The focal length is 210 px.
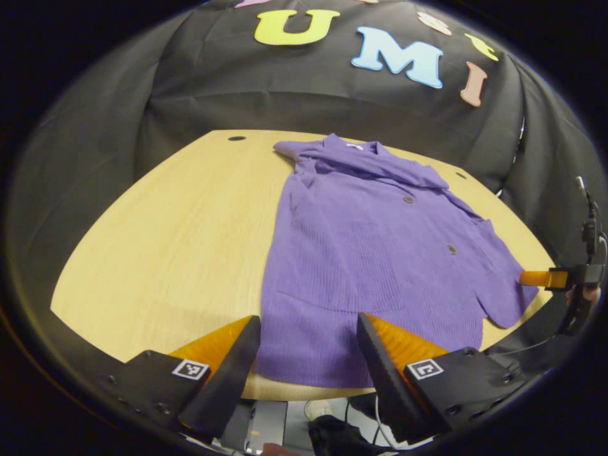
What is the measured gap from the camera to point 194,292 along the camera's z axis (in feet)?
0.546

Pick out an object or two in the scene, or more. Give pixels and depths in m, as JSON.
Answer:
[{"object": "purple garment", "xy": [374, 253], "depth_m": 0.233}]

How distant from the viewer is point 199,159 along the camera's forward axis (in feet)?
1.419

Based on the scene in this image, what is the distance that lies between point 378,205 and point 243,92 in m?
0.753

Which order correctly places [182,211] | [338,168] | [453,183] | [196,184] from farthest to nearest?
[453,183] > [338,168] > [196,184] > [182,211]

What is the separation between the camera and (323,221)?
0.260 m

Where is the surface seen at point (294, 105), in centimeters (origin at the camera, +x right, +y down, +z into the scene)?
(-4.3, -54.4, 65.7)

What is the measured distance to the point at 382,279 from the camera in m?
0.202

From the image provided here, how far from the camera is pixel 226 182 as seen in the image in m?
0.343

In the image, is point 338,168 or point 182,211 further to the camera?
point 338,168

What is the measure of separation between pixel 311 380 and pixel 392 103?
0.931m

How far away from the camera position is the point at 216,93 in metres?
0.614

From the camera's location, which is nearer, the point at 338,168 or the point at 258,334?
the point at 258,334

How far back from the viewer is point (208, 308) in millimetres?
156

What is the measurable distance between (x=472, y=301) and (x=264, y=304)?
252 millimetres

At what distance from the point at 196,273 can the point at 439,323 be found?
265 mm

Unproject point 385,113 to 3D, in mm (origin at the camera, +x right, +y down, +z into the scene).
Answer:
(325, -531, 651)

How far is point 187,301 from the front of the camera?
158 mm
